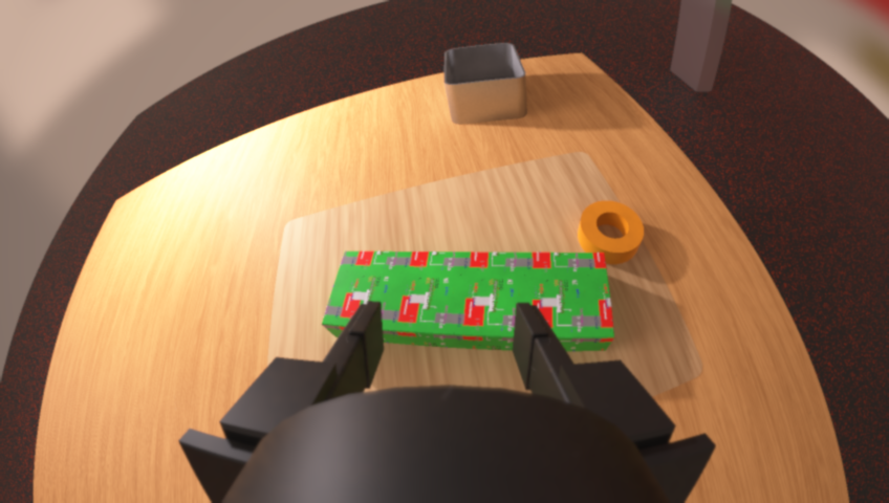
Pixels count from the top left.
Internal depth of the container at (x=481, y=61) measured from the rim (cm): 6.0
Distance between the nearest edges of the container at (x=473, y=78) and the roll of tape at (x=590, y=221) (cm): 19.1
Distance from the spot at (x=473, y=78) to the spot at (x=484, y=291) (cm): 41.1
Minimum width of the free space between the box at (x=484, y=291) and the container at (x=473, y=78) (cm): 23.5
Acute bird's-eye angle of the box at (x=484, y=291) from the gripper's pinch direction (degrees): 7
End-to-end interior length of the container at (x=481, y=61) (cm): 12.9
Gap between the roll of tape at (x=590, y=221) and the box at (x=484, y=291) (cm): 1.0
